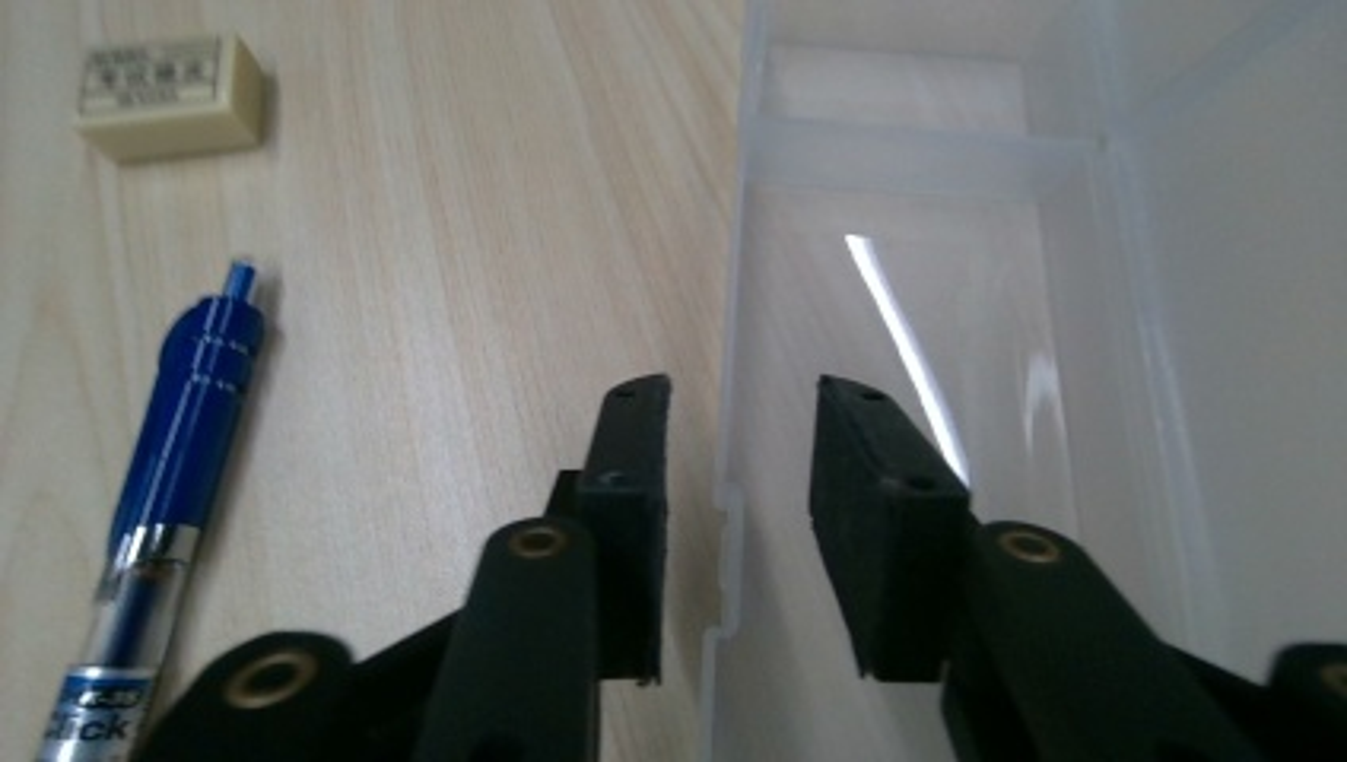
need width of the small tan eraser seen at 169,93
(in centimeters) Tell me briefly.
The estimated width of the small tan eraser seen at 169,93 is 2.4 centimeters.
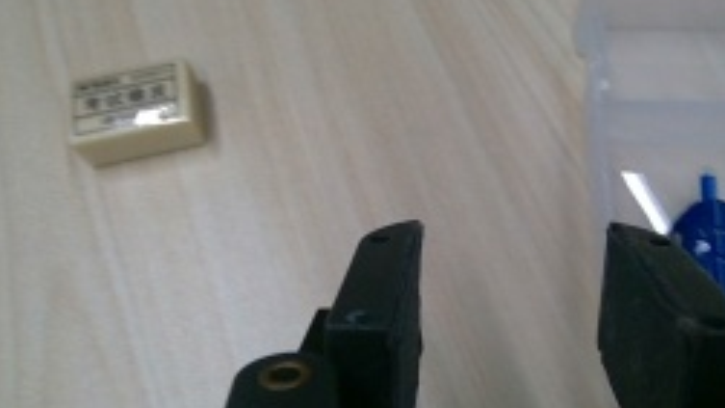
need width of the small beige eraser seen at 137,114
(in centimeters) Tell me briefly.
The estimated width of the small beige eraser seen at 137,114 is 2.4 centimeters.
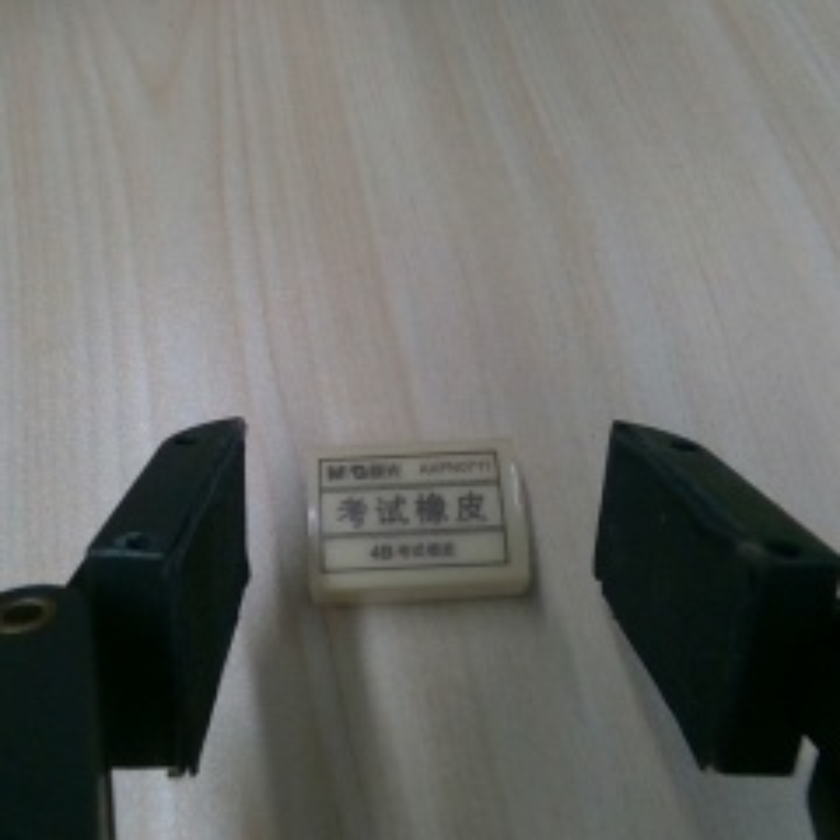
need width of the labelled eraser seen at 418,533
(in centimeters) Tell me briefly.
The estimated width of the labelled eraser seen at 418,533 is 3.2 centimeters.
